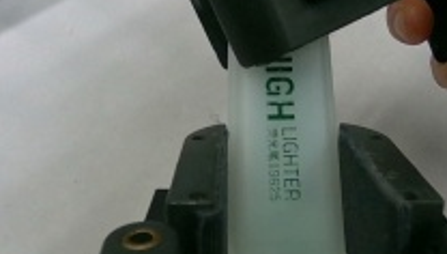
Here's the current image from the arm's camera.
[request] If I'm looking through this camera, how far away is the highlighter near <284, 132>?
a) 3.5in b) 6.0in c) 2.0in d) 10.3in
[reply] a
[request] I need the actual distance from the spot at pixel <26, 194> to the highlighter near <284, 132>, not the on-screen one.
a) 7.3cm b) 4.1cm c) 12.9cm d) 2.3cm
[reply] c
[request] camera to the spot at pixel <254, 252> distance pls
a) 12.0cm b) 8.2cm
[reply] b
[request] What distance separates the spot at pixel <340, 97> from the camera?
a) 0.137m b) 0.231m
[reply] b
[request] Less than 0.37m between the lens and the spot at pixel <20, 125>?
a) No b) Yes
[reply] b
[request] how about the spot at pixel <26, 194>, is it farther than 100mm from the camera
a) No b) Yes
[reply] b
